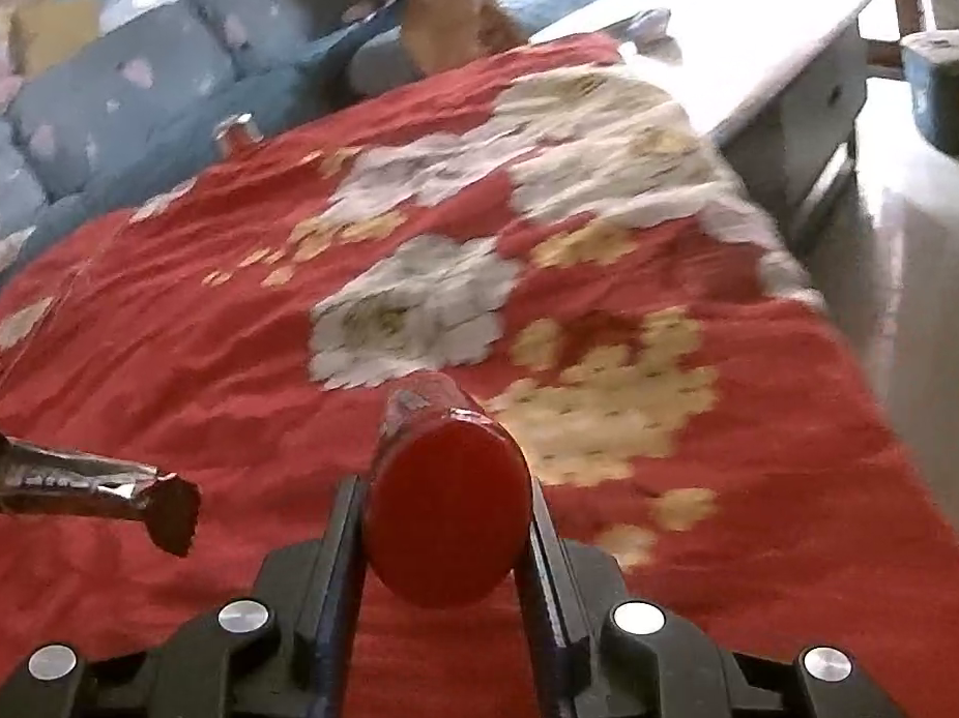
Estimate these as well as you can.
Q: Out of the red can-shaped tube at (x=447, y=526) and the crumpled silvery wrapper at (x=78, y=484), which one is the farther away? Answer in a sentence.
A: Between the red can-shaped tube at (x=447, y=526) and the crumpled silvery wrapper at (x=78, y=484), the more distant from the lens is the crumpled silvery wrapper.
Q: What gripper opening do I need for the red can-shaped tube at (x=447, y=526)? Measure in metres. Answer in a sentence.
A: The true width of the red can-shaped tube at (x=447, y=526) is 0.027 m.
